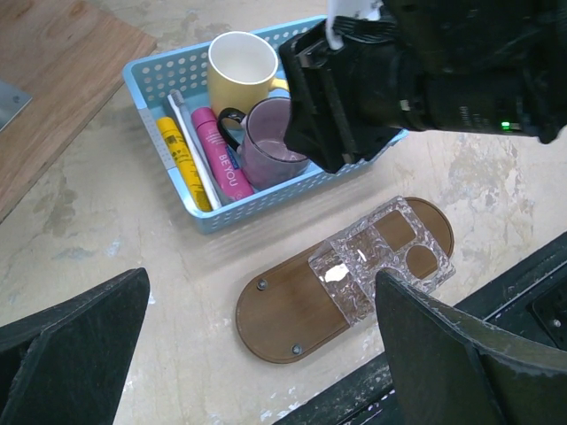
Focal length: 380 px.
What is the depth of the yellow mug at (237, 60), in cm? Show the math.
Real size ≈ 9.1 cm
Edges: (228, 32), (253, 107)
Size in pixels = √((253 − 228)² + (107 − 32)²) = 79 px
Distance = focal length × real size / size in pixels = 380 × 9.1 / 79 = 43.8 cm
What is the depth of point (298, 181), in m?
0.420
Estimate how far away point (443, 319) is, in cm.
9.3
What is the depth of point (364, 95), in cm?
24.1
